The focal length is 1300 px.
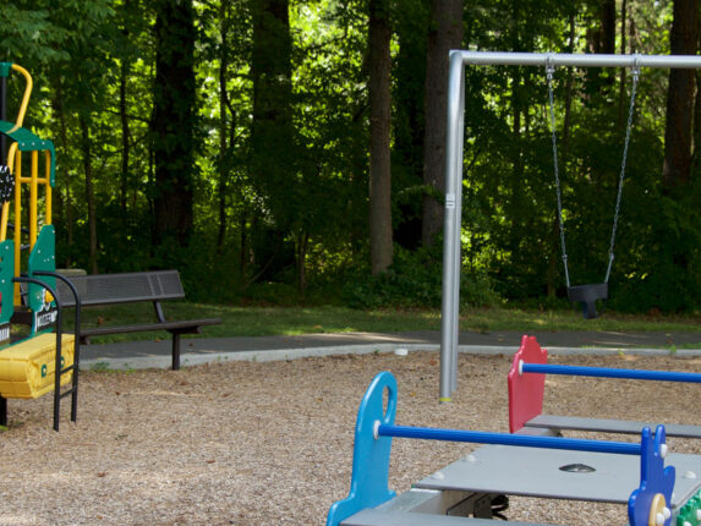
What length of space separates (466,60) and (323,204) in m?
12.5

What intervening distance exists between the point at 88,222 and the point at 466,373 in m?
11.8

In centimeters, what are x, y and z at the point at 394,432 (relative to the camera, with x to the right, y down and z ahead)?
(15, 58, 442)

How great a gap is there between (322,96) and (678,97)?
20.0 ft

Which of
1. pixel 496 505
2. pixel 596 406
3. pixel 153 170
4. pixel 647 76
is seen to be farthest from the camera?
pixel 647 76

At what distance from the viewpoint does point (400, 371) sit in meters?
11.8

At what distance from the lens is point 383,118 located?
1932 cm

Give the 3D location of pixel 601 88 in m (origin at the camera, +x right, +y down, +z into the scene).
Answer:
(4.48, -3.11, 23.26)

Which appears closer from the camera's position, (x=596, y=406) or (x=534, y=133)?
(x=596, y=406)

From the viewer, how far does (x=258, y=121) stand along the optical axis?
73.5 ft

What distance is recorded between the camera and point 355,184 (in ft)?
74.0

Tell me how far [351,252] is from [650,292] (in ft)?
17.1

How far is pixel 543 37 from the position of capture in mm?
23084

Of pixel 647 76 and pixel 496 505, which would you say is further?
pixel 647 76

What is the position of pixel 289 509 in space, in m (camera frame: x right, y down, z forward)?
(-0.31, 1.24, 6.52)

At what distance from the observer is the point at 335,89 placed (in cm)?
2307

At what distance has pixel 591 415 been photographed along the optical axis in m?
9.75

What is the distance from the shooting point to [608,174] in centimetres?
2255

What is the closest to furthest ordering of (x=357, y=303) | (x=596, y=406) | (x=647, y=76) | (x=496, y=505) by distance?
1. (x=496, y=505)
2. (x=596, y=406)
3. (x=357, y=303)
4. (x=647, y=76)

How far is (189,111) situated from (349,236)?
3615 millimetres

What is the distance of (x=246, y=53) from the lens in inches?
875

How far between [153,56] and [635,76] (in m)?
10.8

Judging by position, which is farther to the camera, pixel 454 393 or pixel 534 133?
pixel 534 133
